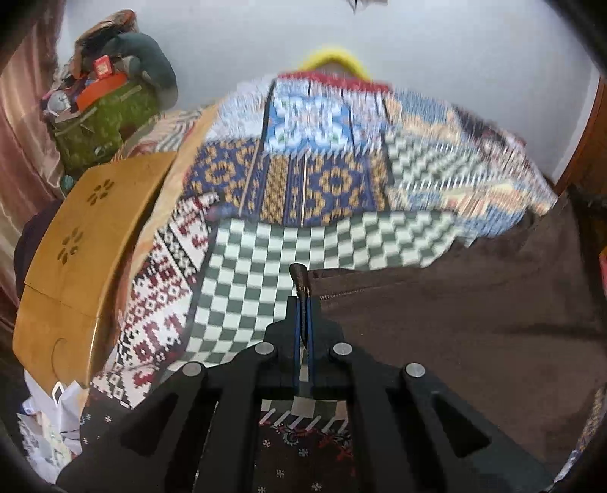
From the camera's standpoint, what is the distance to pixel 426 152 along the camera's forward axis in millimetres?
293

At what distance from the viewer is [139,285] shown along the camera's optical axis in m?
0.182

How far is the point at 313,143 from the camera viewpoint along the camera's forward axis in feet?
1.043

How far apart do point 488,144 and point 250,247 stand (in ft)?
1.668

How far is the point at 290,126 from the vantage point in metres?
0.328

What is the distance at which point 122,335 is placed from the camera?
0.155 metres

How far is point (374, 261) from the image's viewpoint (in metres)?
0.199

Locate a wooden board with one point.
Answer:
(87,246)

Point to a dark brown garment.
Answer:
(474,326)

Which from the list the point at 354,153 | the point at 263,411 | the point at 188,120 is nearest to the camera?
the point at 263,411

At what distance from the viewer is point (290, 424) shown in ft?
0.378

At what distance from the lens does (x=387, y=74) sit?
0.913 m

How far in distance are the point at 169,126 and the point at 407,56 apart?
1.131 meters

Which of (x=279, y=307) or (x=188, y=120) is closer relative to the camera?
(x=279, y=307)

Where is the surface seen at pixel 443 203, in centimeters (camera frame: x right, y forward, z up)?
(16.1, 23.5, 4.7)

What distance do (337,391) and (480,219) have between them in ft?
0.789

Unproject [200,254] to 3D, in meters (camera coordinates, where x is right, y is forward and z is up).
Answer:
(-0.109, 0.224, -0.011)

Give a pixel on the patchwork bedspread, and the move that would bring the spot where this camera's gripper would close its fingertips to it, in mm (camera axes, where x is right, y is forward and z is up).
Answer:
(326,182), offset (28, 163, 115)

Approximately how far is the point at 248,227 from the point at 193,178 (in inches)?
4.63

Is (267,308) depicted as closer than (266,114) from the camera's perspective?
Yes
